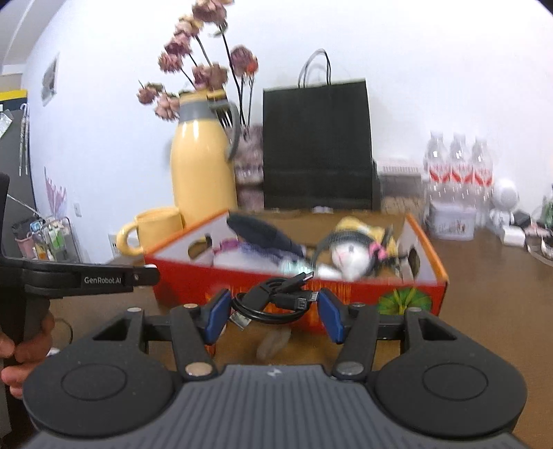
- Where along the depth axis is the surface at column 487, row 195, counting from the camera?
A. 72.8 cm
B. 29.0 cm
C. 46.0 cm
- C
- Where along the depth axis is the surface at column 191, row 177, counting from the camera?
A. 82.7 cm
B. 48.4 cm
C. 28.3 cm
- B
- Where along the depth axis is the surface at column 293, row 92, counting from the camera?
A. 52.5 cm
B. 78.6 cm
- A
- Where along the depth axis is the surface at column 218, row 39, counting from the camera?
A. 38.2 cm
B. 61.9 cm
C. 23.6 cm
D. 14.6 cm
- B
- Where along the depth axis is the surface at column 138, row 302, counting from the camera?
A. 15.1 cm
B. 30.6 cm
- B
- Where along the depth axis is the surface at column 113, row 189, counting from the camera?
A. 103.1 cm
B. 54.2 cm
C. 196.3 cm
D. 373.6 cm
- A
